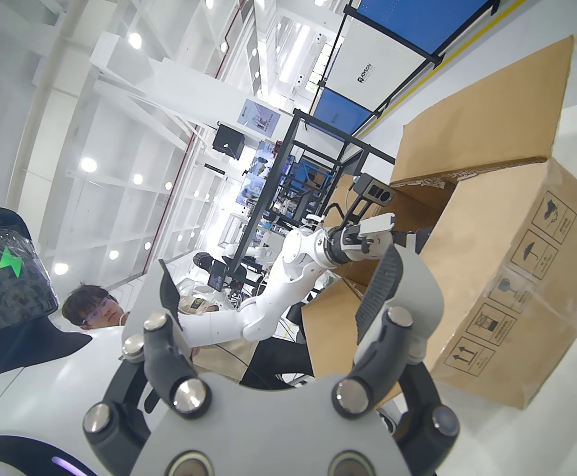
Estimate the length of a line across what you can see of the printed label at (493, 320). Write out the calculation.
Physical span ≈ 3.2 cm
Opposite edges: (483, 340), (499, 310)
Span in the image = √((499 − 483)² + (340 − 310)²) = 34 px
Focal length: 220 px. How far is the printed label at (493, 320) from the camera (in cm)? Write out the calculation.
Depth = focal length × physical span / span in the image = 220 × 3.2 / 34 = 20.7 cm
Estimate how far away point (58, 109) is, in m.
2.547
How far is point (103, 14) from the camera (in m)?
2.424
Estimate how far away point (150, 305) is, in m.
0.086
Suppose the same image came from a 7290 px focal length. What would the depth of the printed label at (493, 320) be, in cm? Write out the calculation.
Depth = focal length × physical span / span in the image = 7290 × 3.2 / 34 = 686.1 cm
